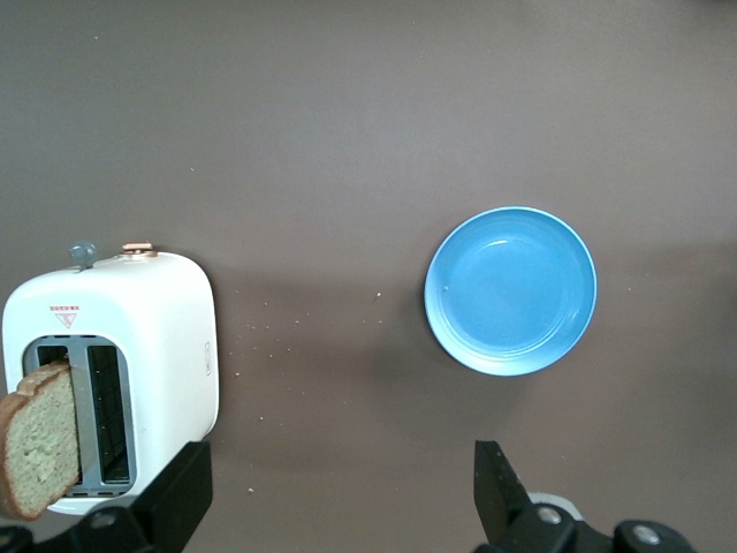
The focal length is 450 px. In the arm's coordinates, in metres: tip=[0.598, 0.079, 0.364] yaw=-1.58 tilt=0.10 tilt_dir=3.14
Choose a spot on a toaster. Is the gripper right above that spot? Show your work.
Toaster: pixel (129, 317)
Going straight down, the gripper lands at: (363, 274)
Offset right in the picture ≈ -0.192 m
Offset up in the picture ≈ -0.002 m
Picture right, in the arm's axes = (cos(yaw), sin(yaw)) = (cos(-1.58), sin(-1.58)) = (-0.009, -1.000)
Picture up, in the arm's axes = (-sin(yaw), cos(yaw)) = (1.000, -0.009)
Move = offset right × picture right + offset up × picture up = -0.192 × (-0.009, -1.000) + (-0.002) × (1.000, -0.009) = (0.000, 0.192) m
New position = tip + move = (0.598, 0.079) + (0.000, 0.192) = (0.598, 0.271) m
Distance to move = √(0.000² + 0.192²) = 0.192 m
Lined up (within 0.02 m)? 0.192 ≥ 0.02, so no
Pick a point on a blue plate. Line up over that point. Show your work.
Blue plate: pixel (510, 285)
Going straight down, the gripper lands at: (363, 274)
Offset right in the picture ≈ 0.174 m
Offset up in the picture ≈ -0.015 m
Picture right, in the arm's axes = (cos(yaw), sin(yaw)) = (cos(-1.58), sin(-1.58)) = (-0.009, -1.000)
Picture up, in the arm's axes = (-sin(yaw), cos(yaw)) = (1.000, -0.009)
Move = offset right × picture right + offset up × picture up = 0.174 × (-0.009, -1.000) + (-0.015) × (1.000, -0.009) = (-0.017, -0.174) m
New position = tip + move = (0.598, 0.079) + (-0.017, -0.174) = (0.581, -0.095) m
Distance to move = √((-0.017)² + (-0.174)²) = 0.175 m
Lined up already (within 0.02 m)? 0.175 ≥ 0.02, so no
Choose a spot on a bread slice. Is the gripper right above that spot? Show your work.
Bread slice: pixel (39, 444)
Going straight down, the gripper lands at: (363, 274)
Offset right in the picture ≈ -0.254 m
Offset up in the picture ≈ -0.093 m
Picture right, in the arm's axes = (cos(yaw), sin(yaw)) = (cos(-1.58), sin(-1.58)) = (-0.009, -1.000)
Picture up, in the arm's axes = (-sin(yaw), cos(yaw)) = (1.000, -0.009)
Move = offset right × picture right + offset up × picture up = -0.254 × (-0.009, -1.000) + (-0.093) × (1.000, -0.009) = (-0.091, 0.255) m
New position = tip + move = (0.598, 0.079) + (-0.091, 0.255) = (0.507, 0.334) m
Distance to move = √((-0.091)² + 0.255²) = 0.271 m
Lined up (within 0.02 m)? 0.271 ≥ 0.02, so no
